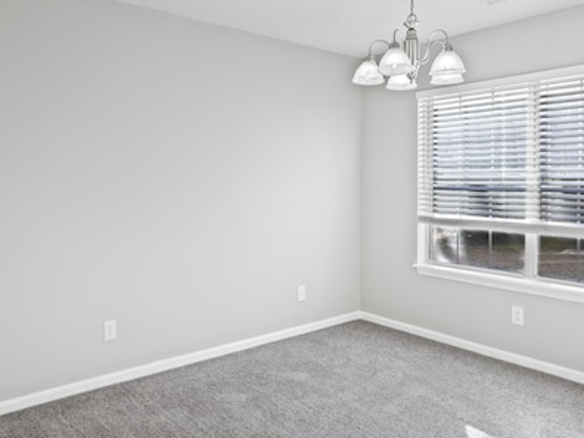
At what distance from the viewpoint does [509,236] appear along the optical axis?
411 centimetres

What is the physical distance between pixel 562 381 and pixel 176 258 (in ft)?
9.20

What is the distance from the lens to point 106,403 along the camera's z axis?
10.5 ft

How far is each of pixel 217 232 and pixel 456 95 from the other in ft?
7.25

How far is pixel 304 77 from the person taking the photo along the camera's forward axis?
4598 mm

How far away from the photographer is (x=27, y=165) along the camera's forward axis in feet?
10.3

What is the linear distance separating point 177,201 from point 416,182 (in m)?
2.08

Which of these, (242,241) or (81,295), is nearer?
(81,295)

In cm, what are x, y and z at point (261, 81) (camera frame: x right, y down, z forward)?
(-25, -111, 429)

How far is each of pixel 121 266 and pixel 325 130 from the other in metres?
2.20

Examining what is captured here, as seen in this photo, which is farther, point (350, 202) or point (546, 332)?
point (350, 202)

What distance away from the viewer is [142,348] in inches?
144

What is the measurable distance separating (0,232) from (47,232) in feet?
0.87

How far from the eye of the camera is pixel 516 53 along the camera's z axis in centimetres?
389

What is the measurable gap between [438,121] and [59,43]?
2948 mm

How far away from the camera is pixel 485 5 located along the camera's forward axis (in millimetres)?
3547

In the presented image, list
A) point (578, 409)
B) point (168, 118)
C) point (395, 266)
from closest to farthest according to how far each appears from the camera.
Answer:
point (578, 409)
point (168, 118)
point (395, 266)

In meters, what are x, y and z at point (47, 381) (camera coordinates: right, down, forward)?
(-1.52, 1.01, 3.24)

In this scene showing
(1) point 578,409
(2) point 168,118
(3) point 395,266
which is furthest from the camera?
(3) point 395,266

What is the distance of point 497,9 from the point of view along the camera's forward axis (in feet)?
11.9

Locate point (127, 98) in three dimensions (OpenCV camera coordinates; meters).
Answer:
(-1.10, -0.81, 3.53)

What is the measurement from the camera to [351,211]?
199 inches
